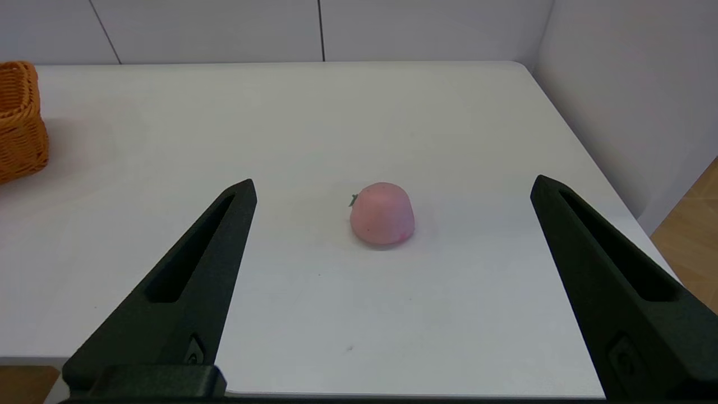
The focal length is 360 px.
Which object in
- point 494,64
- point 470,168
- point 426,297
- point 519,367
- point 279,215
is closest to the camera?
point 519,367

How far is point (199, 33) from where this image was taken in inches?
24.85

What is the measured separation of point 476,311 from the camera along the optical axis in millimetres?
277

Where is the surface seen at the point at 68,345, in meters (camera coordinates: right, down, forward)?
(-0.215, 0.104, 0.265)

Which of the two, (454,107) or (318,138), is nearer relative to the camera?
(318,138)

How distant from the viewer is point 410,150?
1.444 feet

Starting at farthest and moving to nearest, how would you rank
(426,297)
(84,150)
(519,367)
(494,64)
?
(494,64) → (84,150) → (426,297) → (519,367)

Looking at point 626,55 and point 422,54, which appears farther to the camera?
point 422,54

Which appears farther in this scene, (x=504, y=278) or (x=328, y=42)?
(x=328, y=42)

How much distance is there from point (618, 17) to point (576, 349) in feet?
1.339

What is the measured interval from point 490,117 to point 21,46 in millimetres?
832

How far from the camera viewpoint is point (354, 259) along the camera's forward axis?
31.8 cm

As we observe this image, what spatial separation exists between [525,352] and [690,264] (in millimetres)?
1192

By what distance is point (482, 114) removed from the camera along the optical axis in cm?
50.2

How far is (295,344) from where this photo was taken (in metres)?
0.261

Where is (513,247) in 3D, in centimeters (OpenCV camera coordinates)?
(13.8, 3.9, 32.3)

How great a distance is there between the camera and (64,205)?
38.2 centimetres

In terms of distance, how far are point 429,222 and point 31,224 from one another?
397 mm

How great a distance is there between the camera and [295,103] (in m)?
0.541

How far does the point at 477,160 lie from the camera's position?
1.388 ft

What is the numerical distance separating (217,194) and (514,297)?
0.992ft

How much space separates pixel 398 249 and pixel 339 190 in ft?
0.332

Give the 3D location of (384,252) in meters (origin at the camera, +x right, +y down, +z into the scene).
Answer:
(0.022, 0.043, 0.322)
